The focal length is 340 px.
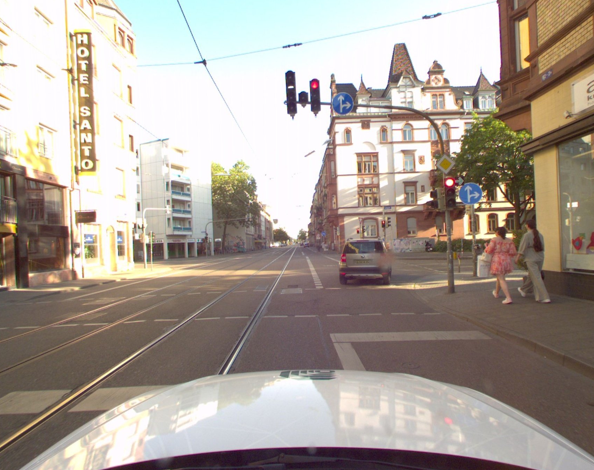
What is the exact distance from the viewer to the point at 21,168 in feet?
50.3

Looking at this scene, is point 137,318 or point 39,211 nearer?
point 137,318

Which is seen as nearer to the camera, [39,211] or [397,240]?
[39,211]

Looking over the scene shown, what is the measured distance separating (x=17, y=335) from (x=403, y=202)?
40.3 meters

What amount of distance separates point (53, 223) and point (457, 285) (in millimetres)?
18951

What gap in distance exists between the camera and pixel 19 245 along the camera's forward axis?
1486 centimetres

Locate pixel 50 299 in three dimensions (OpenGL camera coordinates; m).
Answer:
(-8.53, -2.23, -11.84)

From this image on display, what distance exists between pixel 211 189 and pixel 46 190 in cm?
4665

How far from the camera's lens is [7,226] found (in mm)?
14187

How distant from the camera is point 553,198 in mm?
7300

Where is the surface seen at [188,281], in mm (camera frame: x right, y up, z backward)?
(-4940, -2126, -15634)

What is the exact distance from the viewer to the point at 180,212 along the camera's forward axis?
177 ft

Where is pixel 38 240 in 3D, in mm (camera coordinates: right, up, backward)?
(-13588, -296, -18113)

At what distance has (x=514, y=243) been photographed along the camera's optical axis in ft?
24.1

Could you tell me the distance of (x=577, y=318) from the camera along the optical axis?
5.37 meters

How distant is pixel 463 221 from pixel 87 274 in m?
39.8

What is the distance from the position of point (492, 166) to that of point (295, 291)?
2535 cm

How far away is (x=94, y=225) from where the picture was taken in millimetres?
21150

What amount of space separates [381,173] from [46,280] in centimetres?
3557

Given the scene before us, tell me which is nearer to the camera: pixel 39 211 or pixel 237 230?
pixel 39 211

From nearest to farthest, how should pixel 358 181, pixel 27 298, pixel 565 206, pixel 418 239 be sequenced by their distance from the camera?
pixel 565 206, pixel 27 298, pixel 418 239, pixel 358 181

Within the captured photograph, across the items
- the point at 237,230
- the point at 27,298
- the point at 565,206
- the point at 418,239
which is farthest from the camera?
the point at 237,230

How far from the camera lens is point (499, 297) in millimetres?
7759
